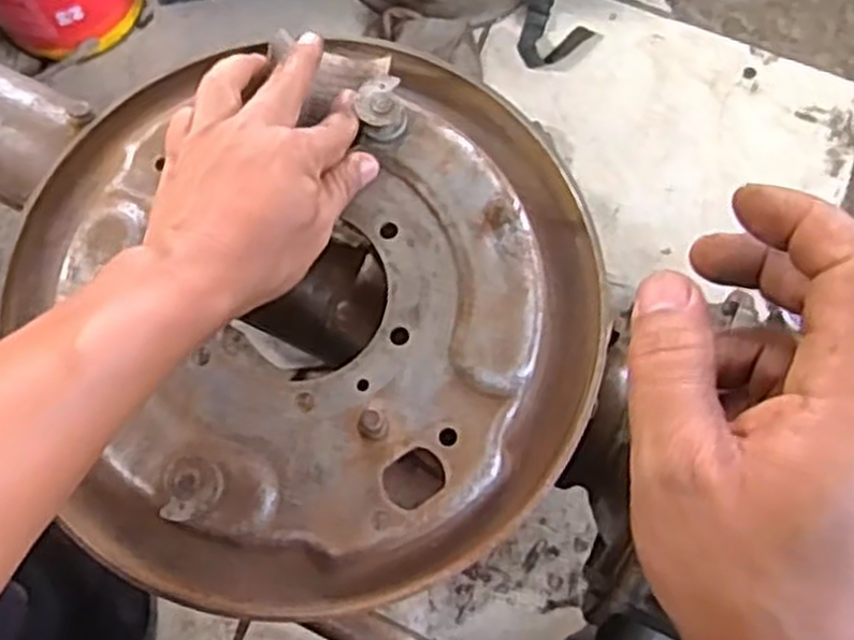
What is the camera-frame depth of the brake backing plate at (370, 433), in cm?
43.1
